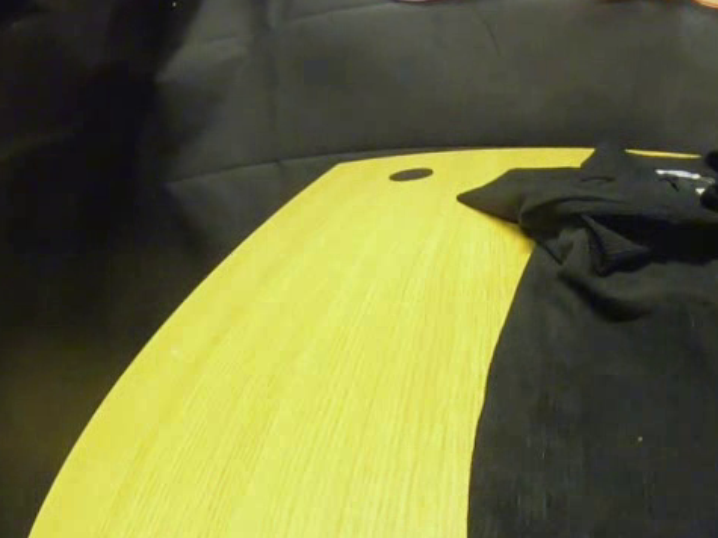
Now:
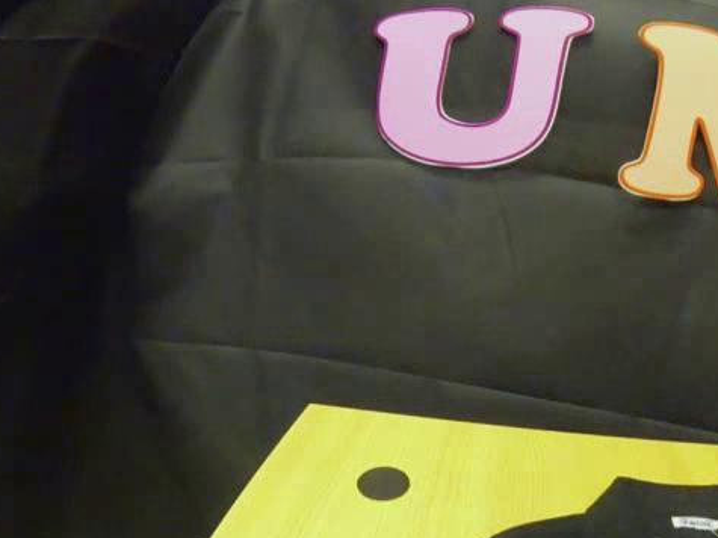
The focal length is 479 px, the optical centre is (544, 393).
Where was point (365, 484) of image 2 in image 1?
[391, 177]
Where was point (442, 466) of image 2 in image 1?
[458, 166]
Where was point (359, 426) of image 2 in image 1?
[380, 164]
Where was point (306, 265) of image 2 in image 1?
[324, 85]
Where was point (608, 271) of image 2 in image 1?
[575, 48]
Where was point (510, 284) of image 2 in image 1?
[497, 67]
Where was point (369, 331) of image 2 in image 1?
[384, 123]
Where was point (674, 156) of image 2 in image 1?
out of view
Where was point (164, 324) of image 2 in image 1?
[196, 166]
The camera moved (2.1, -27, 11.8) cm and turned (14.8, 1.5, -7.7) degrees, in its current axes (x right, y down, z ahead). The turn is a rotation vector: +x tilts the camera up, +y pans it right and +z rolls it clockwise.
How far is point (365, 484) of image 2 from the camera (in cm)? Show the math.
In image 1: (391, 177)
Lens distortion: too large to triangulate
Depth by eye ≈ 43.8 cm
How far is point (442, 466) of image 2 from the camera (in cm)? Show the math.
In image 1: (458, 166)
Lens distortion: too large to triangulate
Depth by eye ≈ 48.6 cm
